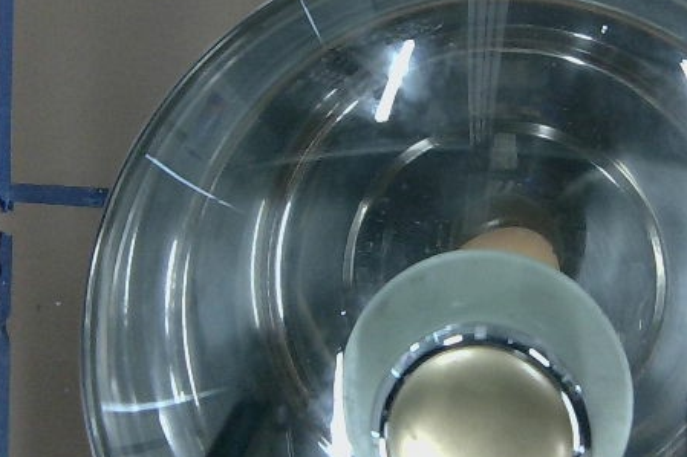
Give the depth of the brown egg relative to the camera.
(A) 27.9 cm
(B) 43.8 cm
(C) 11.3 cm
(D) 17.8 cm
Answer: A
